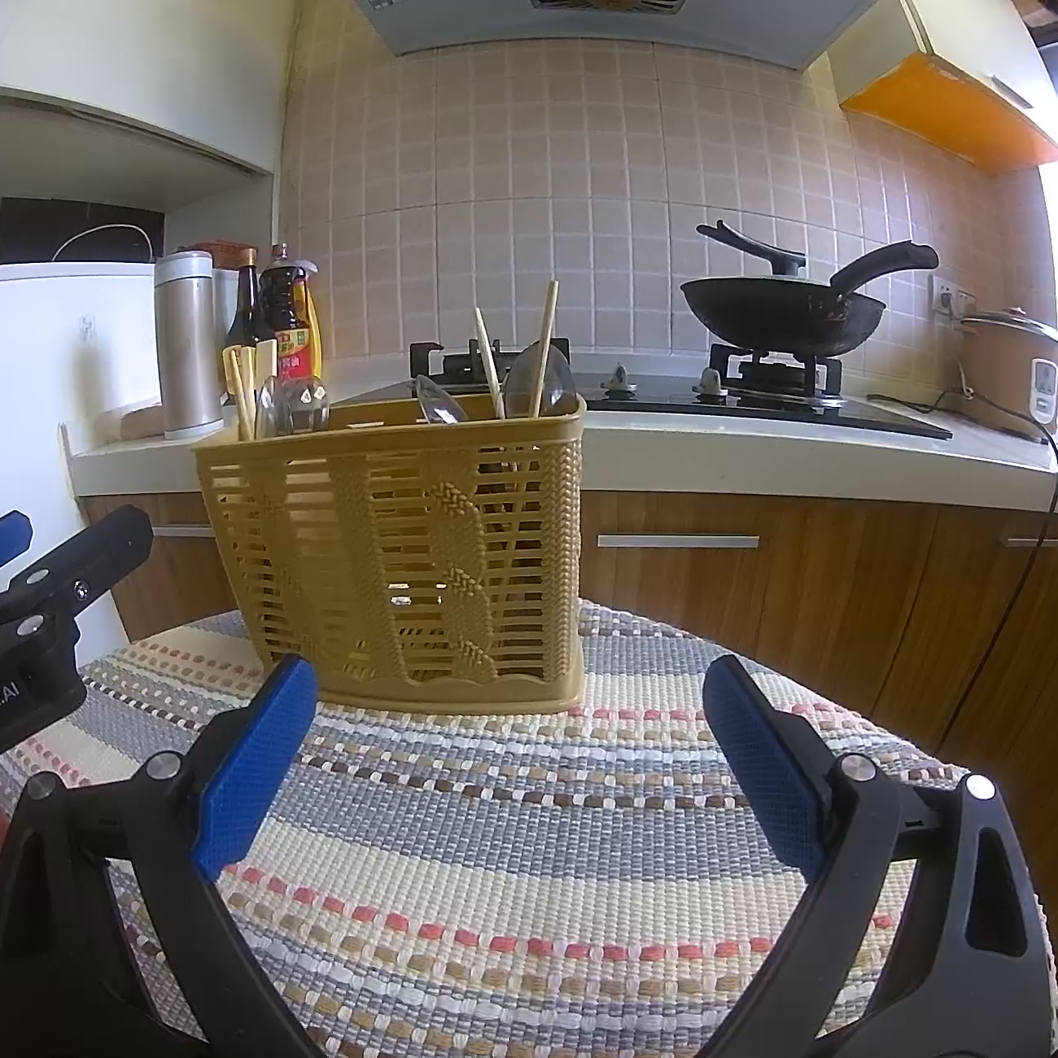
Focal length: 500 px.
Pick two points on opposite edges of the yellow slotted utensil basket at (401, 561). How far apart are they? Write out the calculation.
Actual span ≈ 16.3 cm
Edges: (389, 404), (389, 709)
Apparent span = 709 - 404 = 305 px
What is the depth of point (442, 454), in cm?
19.1
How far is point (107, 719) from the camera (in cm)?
22.0
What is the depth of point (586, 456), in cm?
38.3
